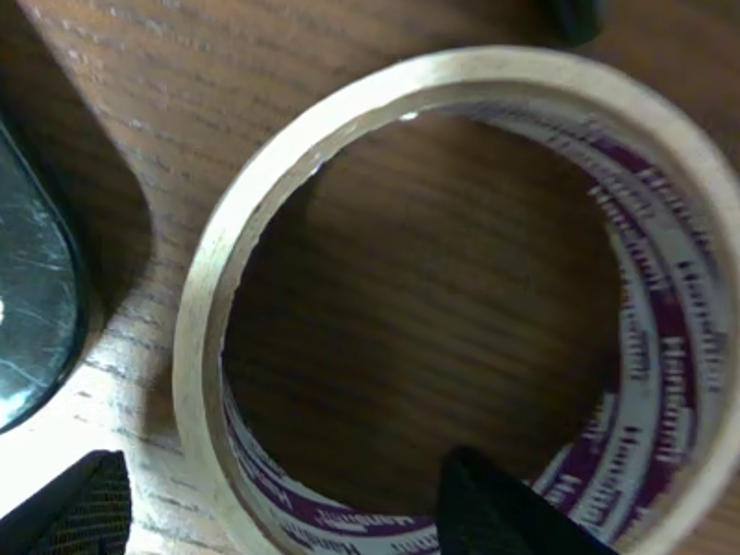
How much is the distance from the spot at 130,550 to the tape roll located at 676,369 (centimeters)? 10.3 cm.
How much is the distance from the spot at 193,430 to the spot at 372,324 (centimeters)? 4.1 cm.
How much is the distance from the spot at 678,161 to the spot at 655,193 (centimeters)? 0.9 cm.
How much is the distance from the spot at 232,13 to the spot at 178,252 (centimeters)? 4.1 cm.
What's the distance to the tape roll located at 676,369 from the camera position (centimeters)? 11.0 cm.
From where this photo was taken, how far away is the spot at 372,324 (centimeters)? 11.1 cm.
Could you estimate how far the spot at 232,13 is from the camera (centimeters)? 9.6 cm.
